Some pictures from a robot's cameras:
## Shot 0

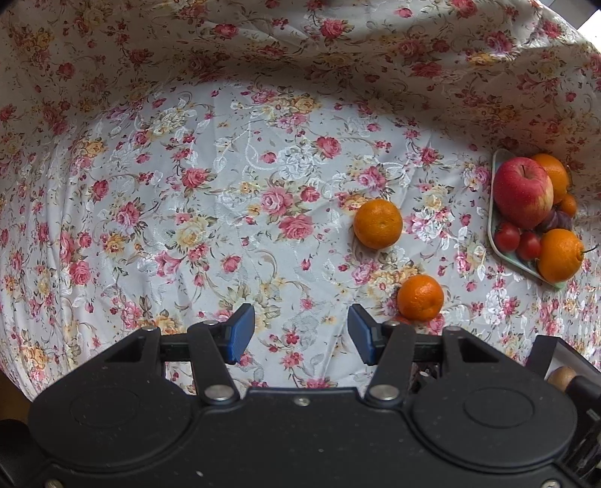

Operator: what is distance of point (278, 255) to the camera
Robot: ~0.245 metres
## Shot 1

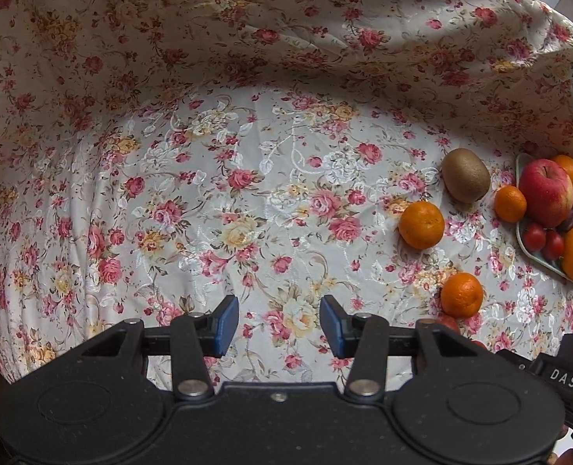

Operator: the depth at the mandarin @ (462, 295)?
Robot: ~0.215 metres
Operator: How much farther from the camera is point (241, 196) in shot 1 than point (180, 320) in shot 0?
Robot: 0.044 metres
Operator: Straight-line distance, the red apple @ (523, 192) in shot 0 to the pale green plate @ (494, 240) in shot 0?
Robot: ~0.066 metres
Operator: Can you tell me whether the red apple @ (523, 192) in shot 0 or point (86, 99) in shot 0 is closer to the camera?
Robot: The red apple @ (523, 192) in shot 0
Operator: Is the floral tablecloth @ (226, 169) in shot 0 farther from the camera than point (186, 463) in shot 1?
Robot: Yes
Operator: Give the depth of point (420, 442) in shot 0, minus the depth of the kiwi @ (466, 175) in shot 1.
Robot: -0.199 metres
